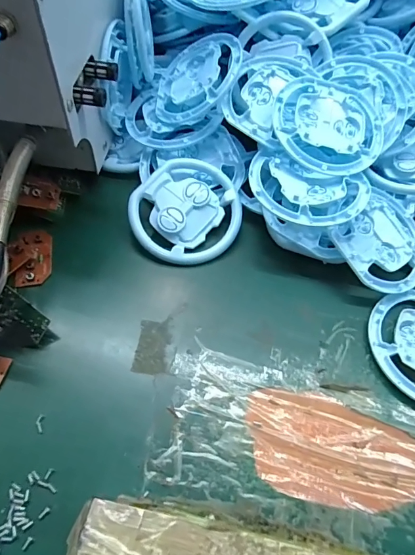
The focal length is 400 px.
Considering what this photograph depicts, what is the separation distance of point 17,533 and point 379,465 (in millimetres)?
238

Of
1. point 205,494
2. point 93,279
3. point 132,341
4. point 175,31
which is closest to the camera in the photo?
point 205,494

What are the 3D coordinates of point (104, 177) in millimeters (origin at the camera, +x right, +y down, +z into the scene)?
(-108, -104, 413)

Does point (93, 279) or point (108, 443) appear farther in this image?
point (93, 279)

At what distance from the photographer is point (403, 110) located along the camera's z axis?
38.1cm

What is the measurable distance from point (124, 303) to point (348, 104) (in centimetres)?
27.5

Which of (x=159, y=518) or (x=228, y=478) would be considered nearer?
(x=159, y=518)

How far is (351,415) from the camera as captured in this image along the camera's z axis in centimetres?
29.8

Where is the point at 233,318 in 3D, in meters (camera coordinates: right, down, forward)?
(0.022, 0.034, 0.336)

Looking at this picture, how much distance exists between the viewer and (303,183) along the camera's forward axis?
13.84 inches

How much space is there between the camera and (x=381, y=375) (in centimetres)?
31.6

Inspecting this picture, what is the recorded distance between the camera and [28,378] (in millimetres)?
297

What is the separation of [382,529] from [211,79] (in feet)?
1.263

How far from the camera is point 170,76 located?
1.401 ft

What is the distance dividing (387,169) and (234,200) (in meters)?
0.163

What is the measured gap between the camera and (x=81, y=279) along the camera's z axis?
354mm

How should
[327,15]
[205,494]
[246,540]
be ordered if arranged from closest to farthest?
[246,540] < [205,494] < [327,15]

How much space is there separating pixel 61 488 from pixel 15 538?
0.034 meters

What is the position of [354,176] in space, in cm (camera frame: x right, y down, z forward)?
(13.2, -9.1, 35.7)

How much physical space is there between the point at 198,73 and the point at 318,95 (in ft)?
0.416

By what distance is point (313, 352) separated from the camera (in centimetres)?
32.4

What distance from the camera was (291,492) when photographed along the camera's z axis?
0.870 ft
